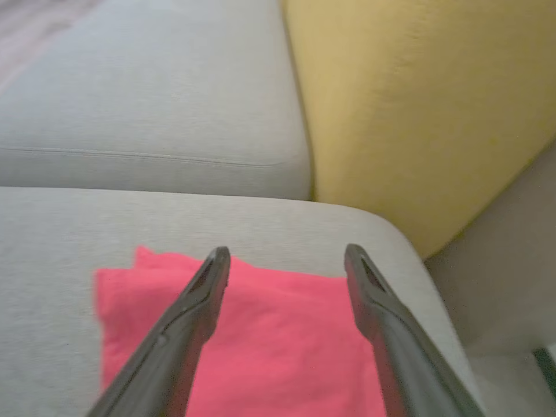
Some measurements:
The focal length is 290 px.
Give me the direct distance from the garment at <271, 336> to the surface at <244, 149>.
approx 33.7 centimetres
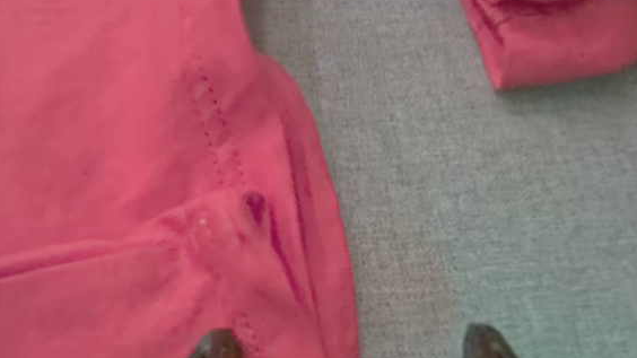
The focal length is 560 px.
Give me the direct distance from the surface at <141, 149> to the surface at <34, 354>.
approx 5.0 centimetres
